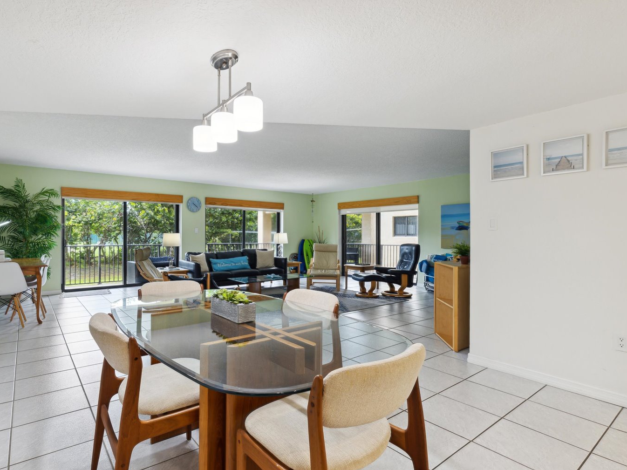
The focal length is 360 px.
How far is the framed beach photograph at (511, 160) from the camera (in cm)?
280.9
